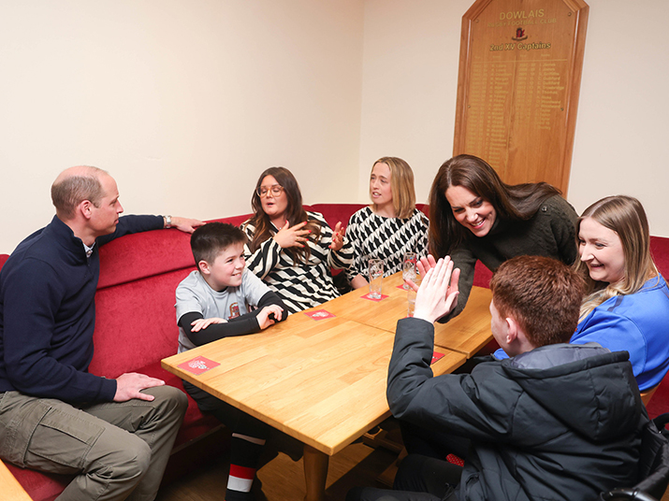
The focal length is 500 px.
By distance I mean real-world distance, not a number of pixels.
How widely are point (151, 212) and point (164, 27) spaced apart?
3.36ft

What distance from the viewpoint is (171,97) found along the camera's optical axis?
288 centimetres

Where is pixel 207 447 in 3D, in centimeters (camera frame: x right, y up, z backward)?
(-58, -90, -230)

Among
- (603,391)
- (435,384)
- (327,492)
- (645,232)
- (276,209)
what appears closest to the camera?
(603,391)

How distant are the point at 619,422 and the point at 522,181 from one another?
8.63 ft

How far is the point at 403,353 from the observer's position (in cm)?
137

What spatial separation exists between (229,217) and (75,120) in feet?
3.49

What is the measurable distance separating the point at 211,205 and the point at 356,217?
0.92 m

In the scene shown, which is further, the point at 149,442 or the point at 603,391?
the point at 149,442

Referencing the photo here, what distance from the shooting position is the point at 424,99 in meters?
3.84

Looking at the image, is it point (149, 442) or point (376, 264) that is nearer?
point (149, 442)

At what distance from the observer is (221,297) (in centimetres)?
212

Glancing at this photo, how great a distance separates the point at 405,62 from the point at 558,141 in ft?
4.44

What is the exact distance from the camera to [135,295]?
249 centimetres

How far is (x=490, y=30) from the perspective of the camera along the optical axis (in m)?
3.42

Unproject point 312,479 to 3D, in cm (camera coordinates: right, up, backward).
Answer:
(-7, -77, -168)

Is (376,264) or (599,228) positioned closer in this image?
(599,228)

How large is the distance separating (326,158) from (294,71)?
27.9 inches

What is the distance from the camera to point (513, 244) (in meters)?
2.20

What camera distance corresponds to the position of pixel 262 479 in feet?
7.28

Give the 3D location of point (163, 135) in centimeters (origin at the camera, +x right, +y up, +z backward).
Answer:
(-97, 66, -287)

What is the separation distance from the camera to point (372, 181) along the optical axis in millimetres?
2999

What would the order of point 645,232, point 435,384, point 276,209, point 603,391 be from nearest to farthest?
point 603,391, point 435,384, point 645,232, point 276,209
